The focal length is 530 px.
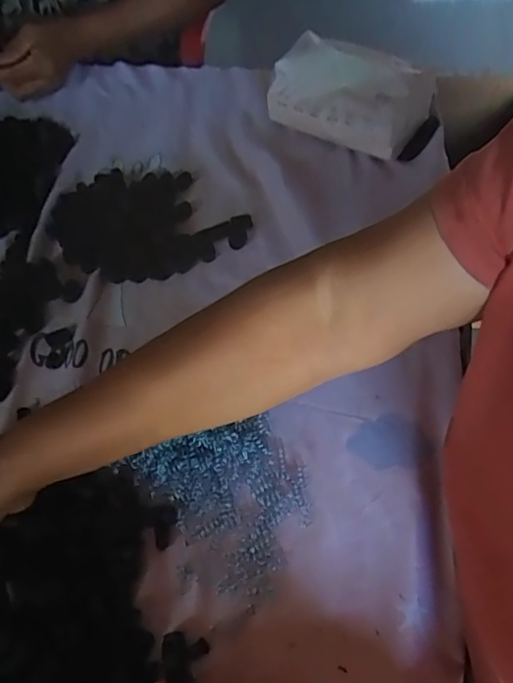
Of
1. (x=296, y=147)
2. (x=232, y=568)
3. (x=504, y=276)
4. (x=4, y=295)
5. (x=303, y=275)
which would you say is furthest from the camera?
(x=296, y=147)

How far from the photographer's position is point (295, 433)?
426 millimetres

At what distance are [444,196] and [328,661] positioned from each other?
299 mm

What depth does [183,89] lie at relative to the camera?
27.74 inches

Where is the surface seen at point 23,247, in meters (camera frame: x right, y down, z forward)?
(-0.241, -0.097, 0.564)

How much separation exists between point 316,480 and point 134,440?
0.474 feet

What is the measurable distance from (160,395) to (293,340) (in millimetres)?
91

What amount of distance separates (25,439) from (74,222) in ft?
1.011

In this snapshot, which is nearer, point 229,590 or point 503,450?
point 503,450

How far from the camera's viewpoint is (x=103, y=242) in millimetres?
546

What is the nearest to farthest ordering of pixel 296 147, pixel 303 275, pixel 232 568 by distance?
1. pixel 303 275
2. pixel 232 568
3. pixel 296 147

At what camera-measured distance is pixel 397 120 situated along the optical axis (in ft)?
1.763

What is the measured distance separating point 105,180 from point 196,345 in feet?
1.100

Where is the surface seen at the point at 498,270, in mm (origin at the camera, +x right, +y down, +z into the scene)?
(125, -36, 267)

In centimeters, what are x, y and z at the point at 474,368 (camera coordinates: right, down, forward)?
(13.0, 1.6, 30.7)

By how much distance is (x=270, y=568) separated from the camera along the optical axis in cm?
37.0

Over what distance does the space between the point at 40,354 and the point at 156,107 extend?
0.378 metres

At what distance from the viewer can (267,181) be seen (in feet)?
1.872

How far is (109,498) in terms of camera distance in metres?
0.399

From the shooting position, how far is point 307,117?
59.2 centimetres

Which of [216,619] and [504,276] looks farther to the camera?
[216,619]

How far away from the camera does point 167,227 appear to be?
1.821 ft
